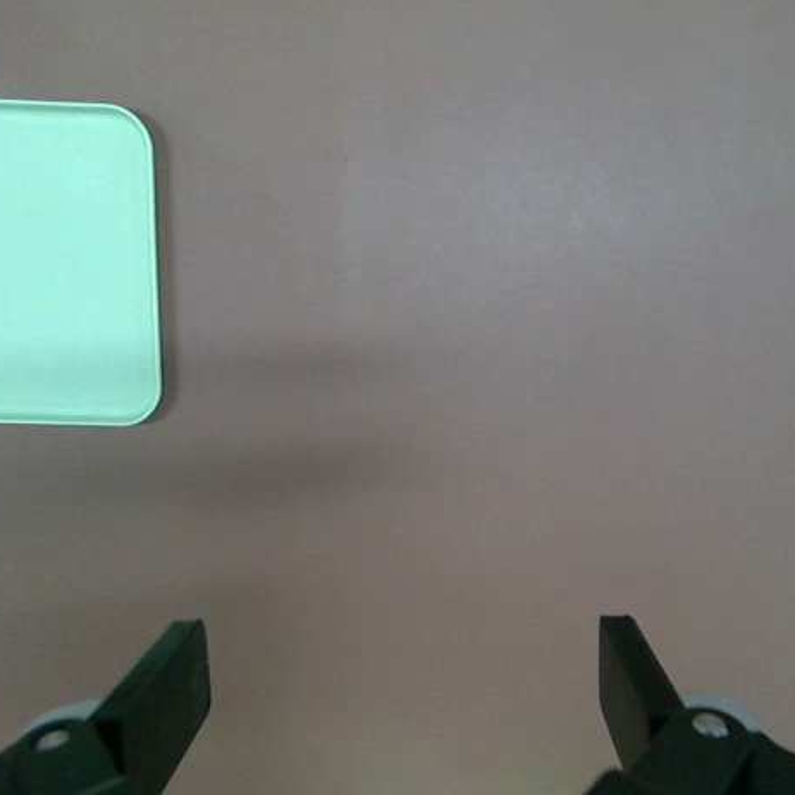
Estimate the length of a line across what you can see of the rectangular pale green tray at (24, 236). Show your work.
Physical size ~ 26.7 cm
Edge pixels: (27, 102), (27, 422)
Apparent size = 422 - 102 = 320 px
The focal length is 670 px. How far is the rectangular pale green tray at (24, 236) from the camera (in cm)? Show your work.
Distance from the camera = focal length * physical size / apparent size = 670 * 26.7 / 320 = 55.9 cm
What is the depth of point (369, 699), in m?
0.630
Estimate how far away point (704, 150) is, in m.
0.559
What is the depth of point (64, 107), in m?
0.536
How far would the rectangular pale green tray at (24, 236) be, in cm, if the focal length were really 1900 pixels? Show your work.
Distance from the camera = focal length * physical size / apparent size = 1900 * 26.7 / 320 = 158.5 cm
